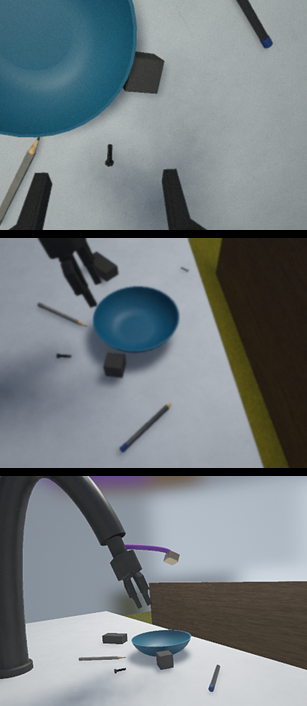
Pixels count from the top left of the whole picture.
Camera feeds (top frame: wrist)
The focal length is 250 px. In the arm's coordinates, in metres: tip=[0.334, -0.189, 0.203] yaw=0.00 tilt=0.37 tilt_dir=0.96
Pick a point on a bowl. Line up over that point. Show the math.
Bowl: at (11, 20)
Where the gripper would land: (86, 96)
Error right in the picture ≈ -0.055 m
Error up in the picture ≈ 0.068 m
Picture right, in the arm's axes = (cos(yaw), sin(yaw)) = (cos(0.00), sin(0.00)) = (1.000, 0.000)
Picture up, in the arm's axes = (-sin(yaw), cos(yaw)) = (0.000, 1.000)
Move = error right × picture right + error up × picture up = -0.055 × (1.000, 0.000) + 0.068 × (0.000, 1.000) = (-0.055, 0.068) m
Target = tip + move = (0.334, -0.189) + (-0.055, 0.068) = (0.279, -0.121) m
Distance to move = √((-0.055)² + 0.068²) = 0.087 m
Lined up before moving (within 0.02 m)? 0.087 ≥ 0.02, so no
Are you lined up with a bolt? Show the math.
Bolt: at (109, 159)
Where the gripper would land: (86, 96)
Error right in the picture ≈ 0.022 m
Error up in the picture ≈ -0.089 m
Picture right, in the arm's axes = (cos(yaw), sin(yaw)) = (cos(0.00), sin(0.00)) = (1.000, 0.000)
Picture up, in the arm's axes = (-sin(yaw), cos(yaw)) = (0.000, 1.000)
Move = error right × picture right + error up × picture up = 0.022 × (1.000, 0.000) + (-0.089) × (0.000, 1.000) = (0.022, -0.089) m
Target = tip + move = (0.334, -0.189) + (0.022, -0.089) = (0.356, -0.278) m
Distance to move = √(0.022² + (-0.089)²) = 0.092 m
Lined up (within 0.02 m)? 0.092 ≥ 0.02, so no
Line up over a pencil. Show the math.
Pencil: at (15, 183)
Where the gripper would land: (86, 96)
Error right in the picture ≈ -0.085 m
Error up in the picture ≈ -0.101 m
Picture right, in the arm's axes = (cos(yaw), sin(yaw)) = (cos(0.00), sin(0.00)) = (1.000, 0.000)
Picture up, in the arm's axes = (-sin(yaw), cos(yaw)) = (0.000, 1.000)
Move = error right × picture right + error up × picture up = -0.085 × (1.000, 0.000) + (-0.101) × (0.000, 1.000) = (-0.085, -0.101) m
Target = tip + move = (0.334, -0.189) + (-0.085, -0.101) = (0.249, -0.290) m
Distance to move = √((-0.085)² + (-0.101)²) = 0.132 m
Lined up before moving (within 0.02 m)? 0.132 ≥ 0.02, so no
